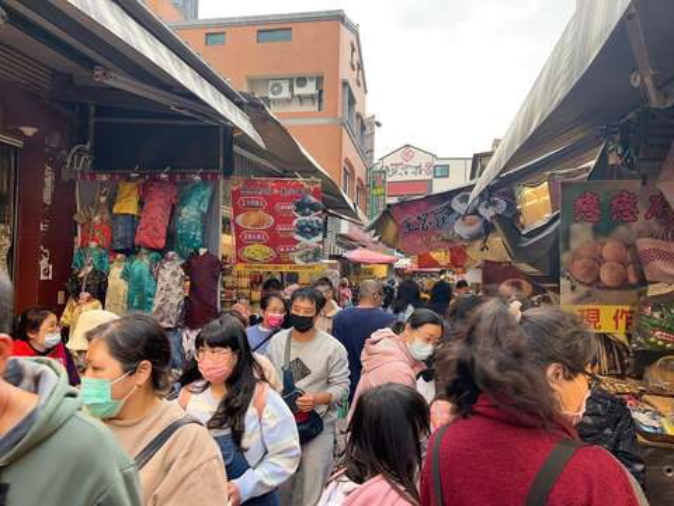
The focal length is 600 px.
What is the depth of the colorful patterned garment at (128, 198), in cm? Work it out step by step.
Edge pixels: (126, 180), (126, 214)
Real size ≈ 34.2 cm
Apparent size = 214 - 180 = 34 px
Depth = focal length · real size / apparent size = 600 · 34.2 / 34 = 603.5 cm
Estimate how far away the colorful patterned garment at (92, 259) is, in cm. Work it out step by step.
Edge pixels: (72, 261), (109, 261)
Real size ≈ 36.5 cm
Apparent size = 109 - 72 = 37 px
Depth = focal length · real size / apparent size = 600 · 36.5 / 37 = 591.9 cm
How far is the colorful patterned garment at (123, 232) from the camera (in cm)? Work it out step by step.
Edge pixels: (125, 214), (123, 253)
Real size ≈ 38.3 cm
Apparent size = √((125 - 123)² + (253 - 214)²) = 39 px
Depth = focal length · real size / apparent size = 600 · 38.3 / 39 = 589.2 cm
